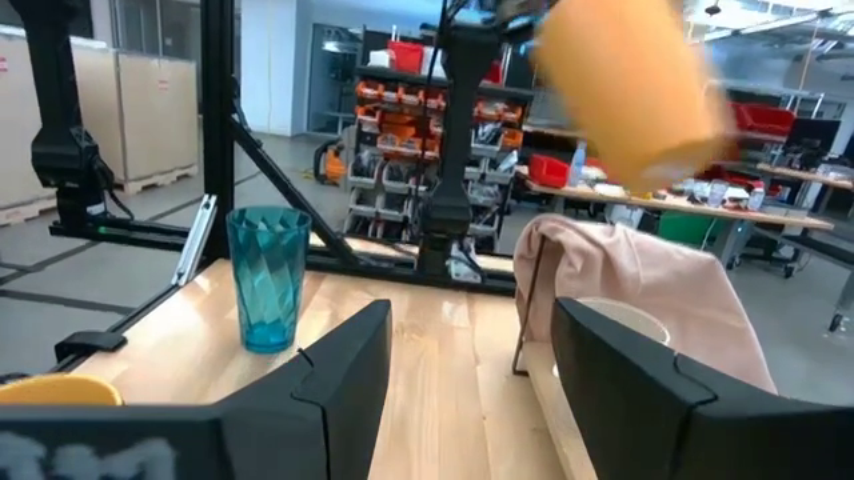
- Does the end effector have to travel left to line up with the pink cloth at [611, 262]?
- Nope.
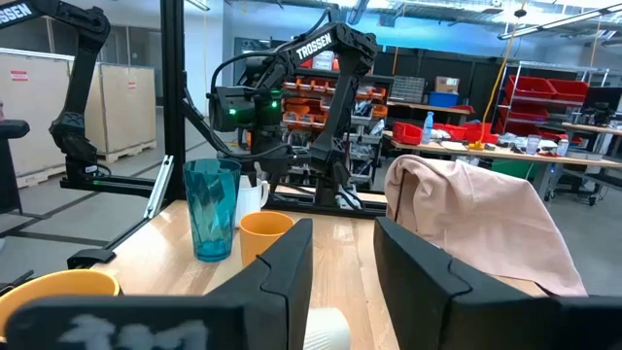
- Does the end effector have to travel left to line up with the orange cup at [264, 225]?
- Yep.
